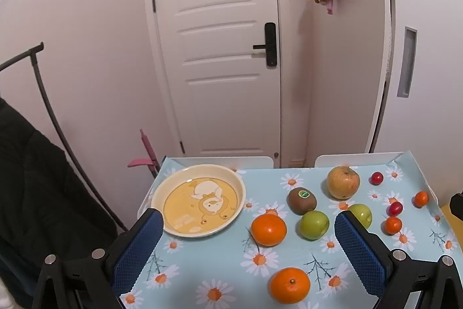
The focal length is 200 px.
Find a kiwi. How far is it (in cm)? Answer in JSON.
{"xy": [301, 201], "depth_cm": 36.7}
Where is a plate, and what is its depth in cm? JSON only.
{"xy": [208, 197], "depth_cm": 42.8}
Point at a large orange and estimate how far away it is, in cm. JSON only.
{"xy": [289, 286], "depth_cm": 22.7}
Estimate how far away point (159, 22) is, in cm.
99.4
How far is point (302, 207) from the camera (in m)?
0.36
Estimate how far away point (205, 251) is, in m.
0.33
